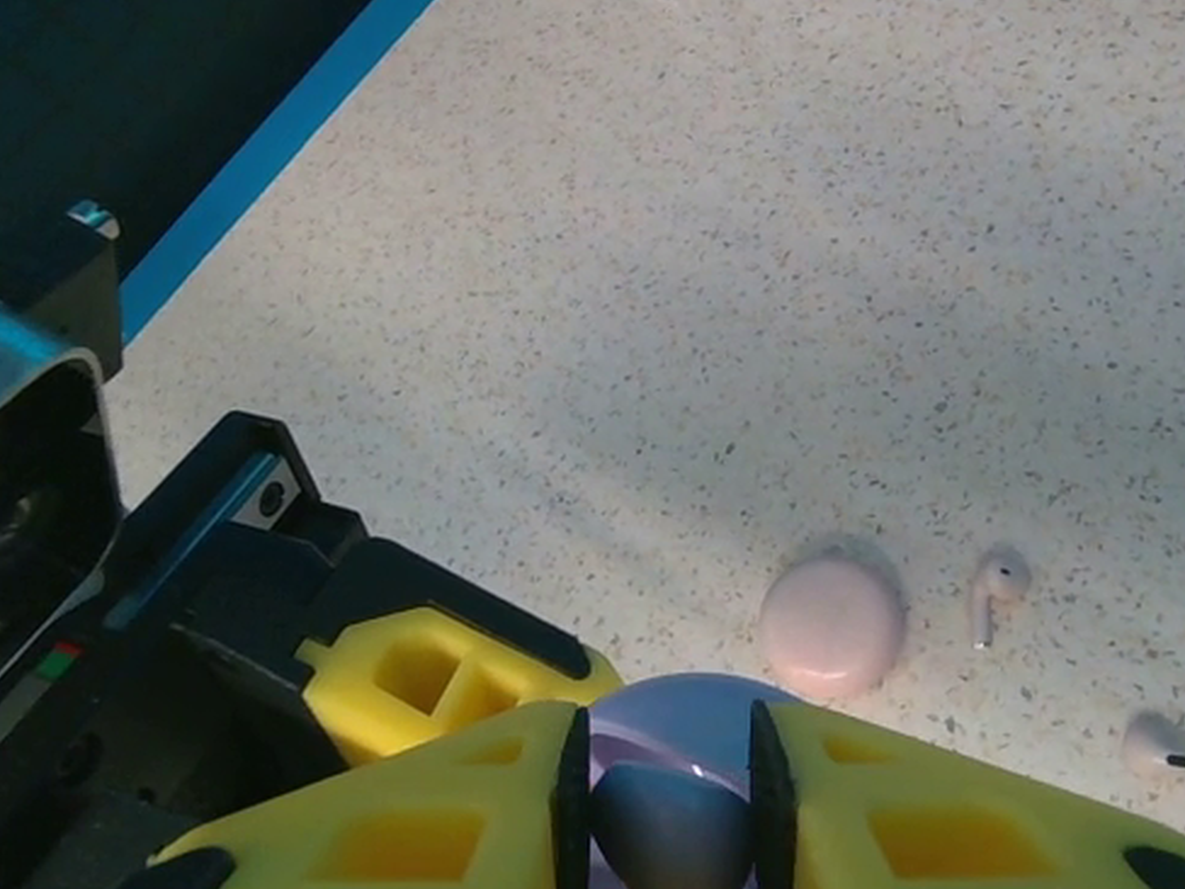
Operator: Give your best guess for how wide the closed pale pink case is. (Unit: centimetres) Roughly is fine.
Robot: 5 cm
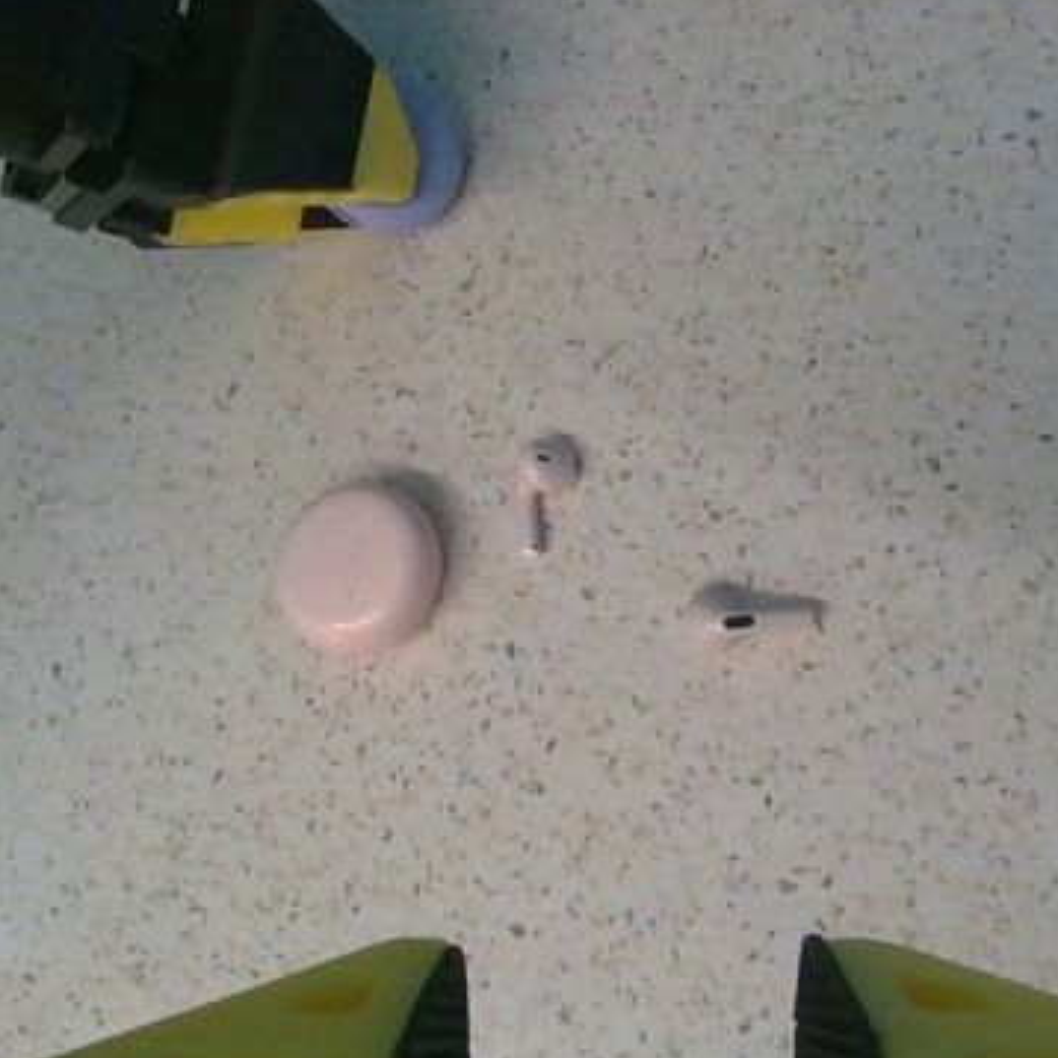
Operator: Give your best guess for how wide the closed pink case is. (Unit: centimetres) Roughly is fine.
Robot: 5 cm
